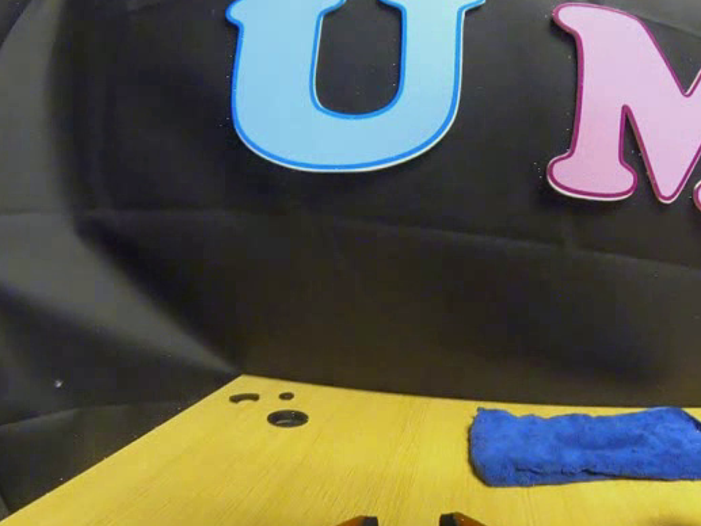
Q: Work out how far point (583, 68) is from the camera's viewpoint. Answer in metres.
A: ~0.430 m.
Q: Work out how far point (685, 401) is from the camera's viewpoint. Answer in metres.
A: ~0.488 m.
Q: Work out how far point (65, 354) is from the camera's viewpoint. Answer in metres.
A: ~0.608 m.
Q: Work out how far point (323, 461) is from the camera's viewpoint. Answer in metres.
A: ~0.434 m.
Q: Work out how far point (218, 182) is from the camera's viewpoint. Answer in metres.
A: ~0.576 m.
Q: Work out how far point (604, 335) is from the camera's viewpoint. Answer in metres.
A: ~0.507 m.
